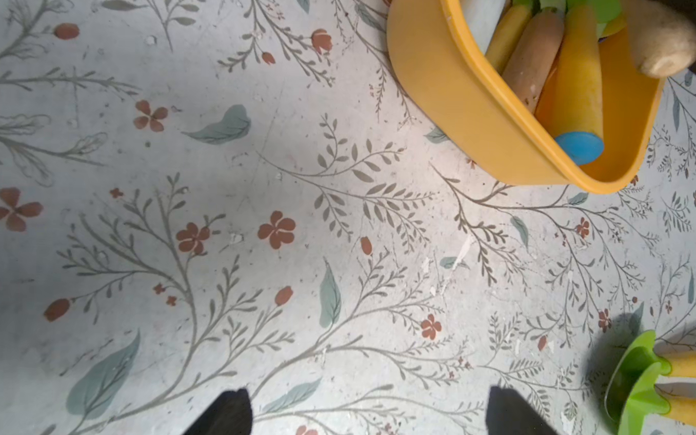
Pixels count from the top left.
camera depth of point (x=631, y=158): 7.3 inches.
d(point (x=576, y=257), point (x=304, y=310)): 8.5 inches.
estimated depth of point (x=135, y=368): 5.5 inches.
further back: point (x=576, y=257) or point (x=166, y=53): Point (x=576, y=257).
range point (x=166, y=53) to point (x=236, y=229): 2.9 inches.
